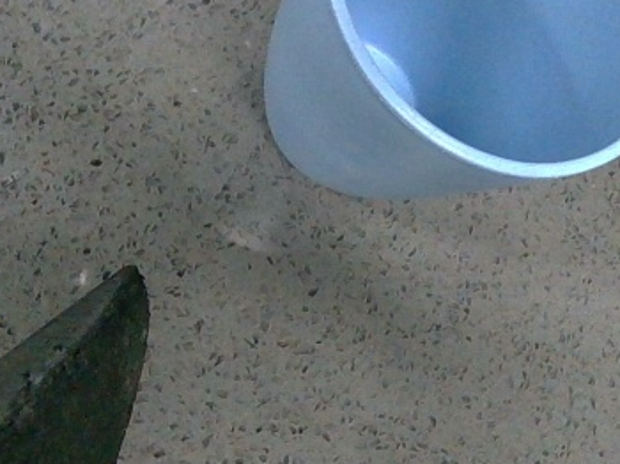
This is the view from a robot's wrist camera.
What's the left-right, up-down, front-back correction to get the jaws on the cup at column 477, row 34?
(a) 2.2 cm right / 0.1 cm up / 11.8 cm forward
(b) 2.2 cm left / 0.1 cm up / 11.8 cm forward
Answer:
a
